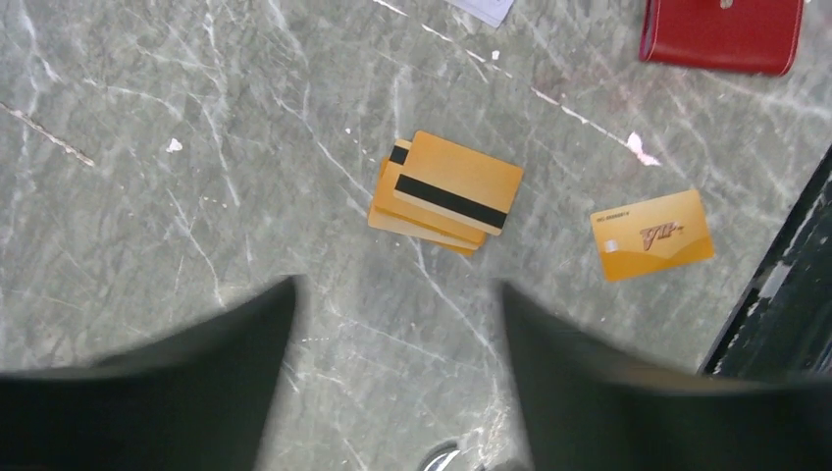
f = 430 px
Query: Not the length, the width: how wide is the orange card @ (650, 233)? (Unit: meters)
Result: 0.053 m
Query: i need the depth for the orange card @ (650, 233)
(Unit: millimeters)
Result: 320 mm
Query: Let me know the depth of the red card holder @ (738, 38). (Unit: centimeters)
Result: 30.8 cm
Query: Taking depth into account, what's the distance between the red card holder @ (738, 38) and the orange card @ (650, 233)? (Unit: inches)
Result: 6.1 in
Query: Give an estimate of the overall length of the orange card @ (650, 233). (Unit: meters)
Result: 0.086 m
